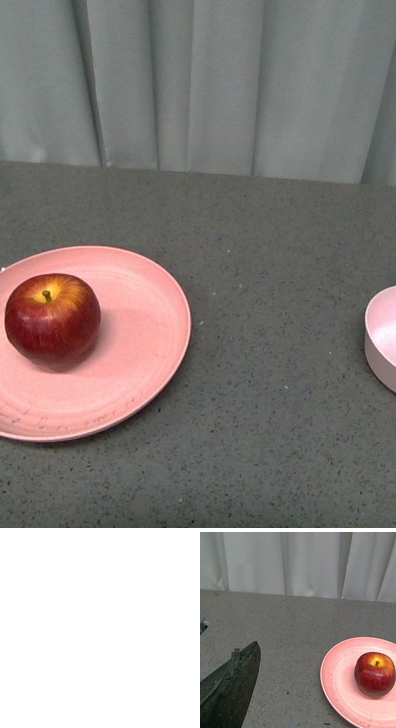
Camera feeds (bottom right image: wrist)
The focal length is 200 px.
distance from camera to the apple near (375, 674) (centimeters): 35.0
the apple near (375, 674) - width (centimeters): 7.5
